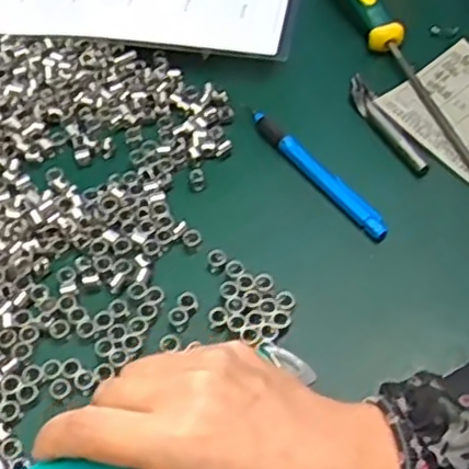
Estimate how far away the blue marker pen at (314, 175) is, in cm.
45.2
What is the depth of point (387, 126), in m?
0.47
